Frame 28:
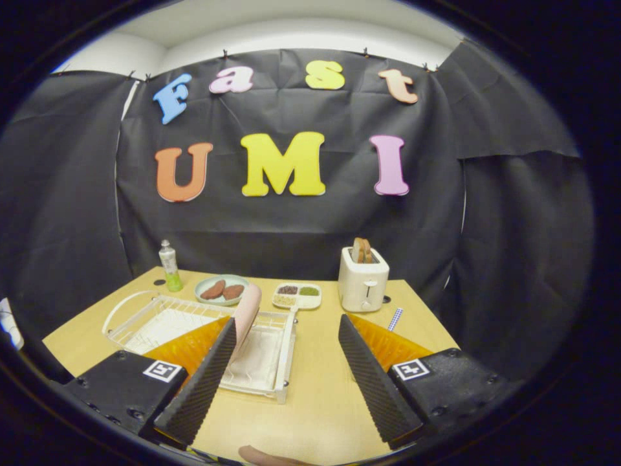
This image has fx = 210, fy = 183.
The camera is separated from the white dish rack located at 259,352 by 38.0 cm.
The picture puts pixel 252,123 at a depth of 76.7 cm.
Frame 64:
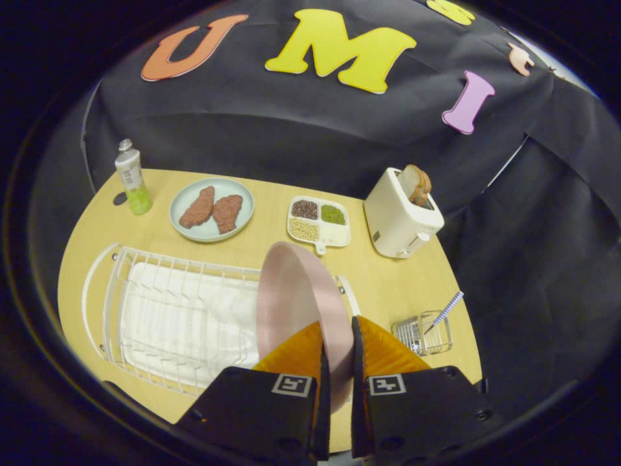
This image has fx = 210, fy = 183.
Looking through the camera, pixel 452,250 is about 90.5 cm away.
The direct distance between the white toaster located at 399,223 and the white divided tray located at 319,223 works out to 20.1 cm.
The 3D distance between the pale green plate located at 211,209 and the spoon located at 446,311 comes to 56.9 cm.
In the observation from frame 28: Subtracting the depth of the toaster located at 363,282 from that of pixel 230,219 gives 29.6 cm.
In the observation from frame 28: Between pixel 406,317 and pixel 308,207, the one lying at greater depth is pixel 308,207.
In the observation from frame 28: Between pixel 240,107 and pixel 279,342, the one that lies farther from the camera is pixel 240,107.
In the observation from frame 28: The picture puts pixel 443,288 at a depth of 94.1 cm.
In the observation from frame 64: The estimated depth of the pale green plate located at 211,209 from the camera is 47.4 cm.
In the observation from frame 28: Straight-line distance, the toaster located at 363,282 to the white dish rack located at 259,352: 34.4 cm.
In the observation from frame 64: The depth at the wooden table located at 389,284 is 46.7 cm.
